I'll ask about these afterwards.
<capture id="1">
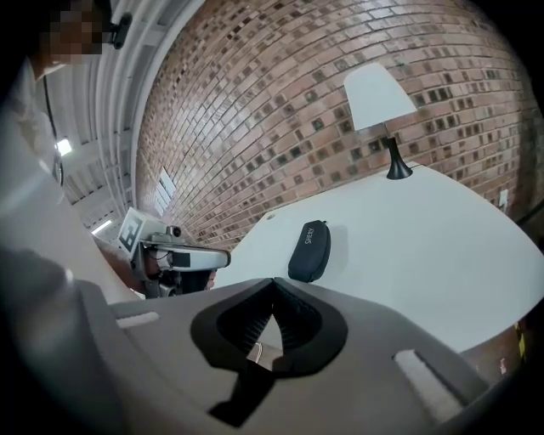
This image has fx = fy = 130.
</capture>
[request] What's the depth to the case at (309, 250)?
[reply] 21.6 cm
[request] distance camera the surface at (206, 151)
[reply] 75.8 cm
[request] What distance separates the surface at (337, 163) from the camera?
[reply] 50.1 cm
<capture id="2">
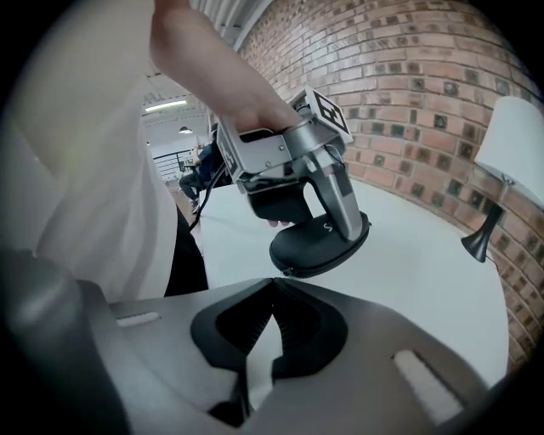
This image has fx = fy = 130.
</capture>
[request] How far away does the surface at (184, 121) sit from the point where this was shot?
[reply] 356.6 cm
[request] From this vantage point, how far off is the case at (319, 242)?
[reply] 13.2 cm
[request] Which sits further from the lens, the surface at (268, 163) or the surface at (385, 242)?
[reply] The surface at (385, 242)
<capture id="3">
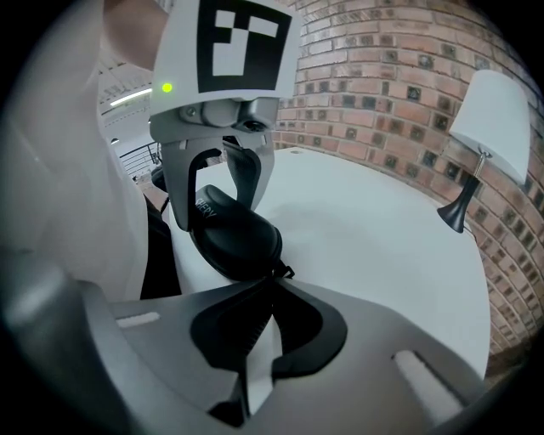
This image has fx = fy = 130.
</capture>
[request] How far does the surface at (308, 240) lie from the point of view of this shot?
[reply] 17.0 cm
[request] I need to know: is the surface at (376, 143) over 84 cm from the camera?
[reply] No
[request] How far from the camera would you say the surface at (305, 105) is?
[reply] 47.3 cm
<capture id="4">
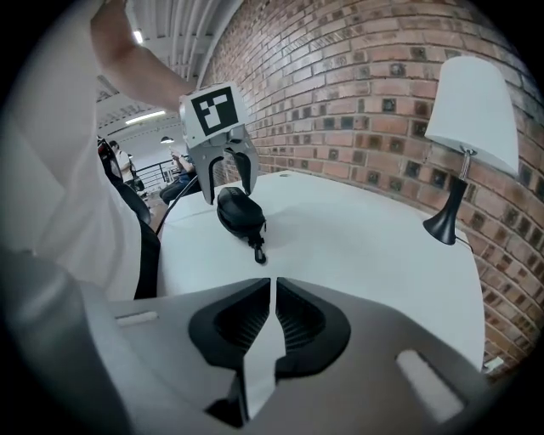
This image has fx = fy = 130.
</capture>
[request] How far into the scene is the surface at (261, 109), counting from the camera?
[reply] 69.0 cm
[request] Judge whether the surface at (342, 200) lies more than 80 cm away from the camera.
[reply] No
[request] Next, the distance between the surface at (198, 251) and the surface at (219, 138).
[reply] 19.1 cm
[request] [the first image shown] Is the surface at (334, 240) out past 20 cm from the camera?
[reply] Yes
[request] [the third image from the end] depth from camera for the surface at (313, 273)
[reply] 12.3 cm
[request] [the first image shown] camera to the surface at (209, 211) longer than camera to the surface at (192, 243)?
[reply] No
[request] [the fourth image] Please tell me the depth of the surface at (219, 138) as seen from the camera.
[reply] 17.2 cm
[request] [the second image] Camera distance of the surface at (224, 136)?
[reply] 10.4 cm
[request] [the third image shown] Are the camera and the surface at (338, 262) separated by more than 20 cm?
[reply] No
